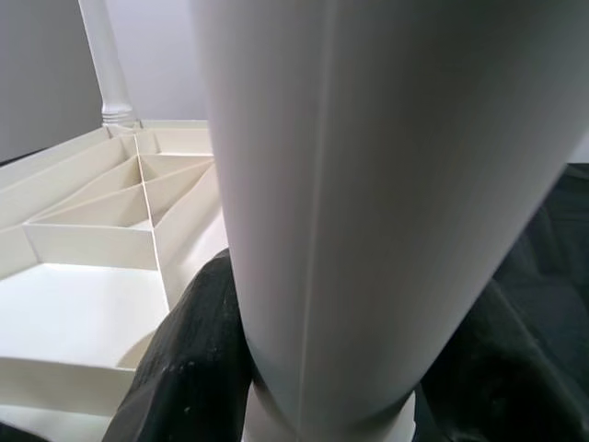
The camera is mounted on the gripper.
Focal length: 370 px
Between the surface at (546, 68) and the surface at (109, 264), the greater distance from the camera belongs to the surface at (109, 264).
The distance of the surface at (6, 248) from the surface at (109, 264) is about three inches.
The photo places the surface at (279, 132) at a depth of two inches.
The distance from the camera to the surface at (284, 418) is three inches.
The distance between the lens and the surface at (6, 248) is ten inches.
